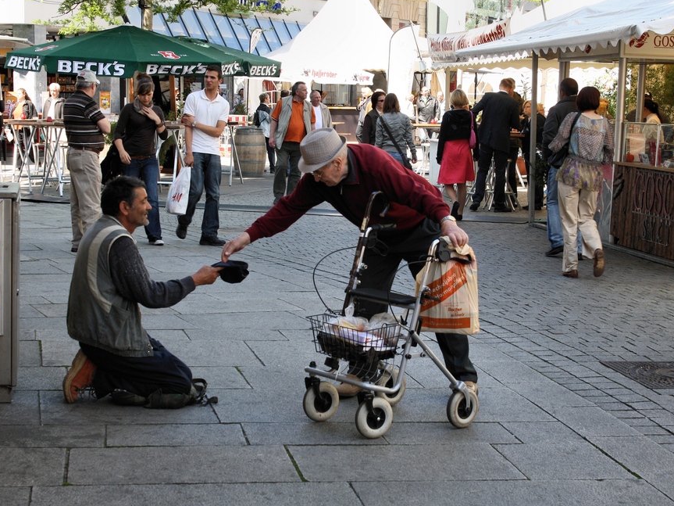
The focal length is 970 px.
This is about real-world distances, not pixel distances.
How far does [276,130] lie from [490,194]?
3992 mm

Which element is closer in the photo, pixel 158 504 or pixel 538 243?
pixel 158 504

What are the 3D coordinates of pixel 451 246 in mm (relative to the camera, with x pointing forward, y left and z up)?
(4693, -549, 30)

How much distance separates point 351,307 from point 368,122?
9814 millimetres

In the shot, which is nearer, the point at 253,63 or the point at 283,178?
the point at 283,178

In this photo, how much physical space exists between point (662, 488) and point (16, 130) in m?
15.4

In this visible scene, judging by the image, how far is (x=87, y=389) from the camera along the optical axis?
5120 millimetres

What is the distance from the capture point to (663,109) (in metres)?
13.8

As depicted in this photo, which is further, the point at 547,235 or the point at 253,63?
the point at 253,63

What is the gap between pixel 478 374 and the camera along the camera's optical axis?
6.08 meters

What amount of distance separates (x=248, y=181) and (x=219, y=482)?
50.1 feet

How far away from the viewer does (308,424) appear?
4928mm

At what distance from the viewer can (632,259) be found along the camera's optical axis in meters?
10.9

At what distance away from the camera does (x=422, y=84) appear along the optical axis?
26389 millimetres

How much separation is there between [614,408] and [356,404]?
144cm

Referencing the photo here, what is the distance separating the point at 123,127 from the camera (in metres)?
10.5

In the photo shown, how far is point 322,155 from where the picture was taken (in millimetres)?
4782

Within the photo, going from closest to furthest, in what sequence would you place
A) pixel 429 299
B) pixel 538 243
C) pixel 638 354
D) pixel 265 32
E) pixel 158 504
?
pixel 158 504 < pixel 429 299 < pixel 638 354 < pixel 538 243 < pixel 265 32

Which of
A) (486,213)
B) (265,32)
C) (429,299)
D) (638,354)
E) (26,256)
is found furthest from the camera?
(265,32)

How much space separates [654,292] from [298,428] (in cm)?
520

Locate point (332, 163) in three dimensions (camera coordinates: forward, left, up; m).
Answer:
(4.82, 0.02, 0.44)

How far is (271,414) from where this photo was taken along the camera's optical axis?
505 cm

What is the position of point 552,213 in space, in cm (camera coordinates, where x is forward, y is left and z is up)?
(1080, -239, 44)
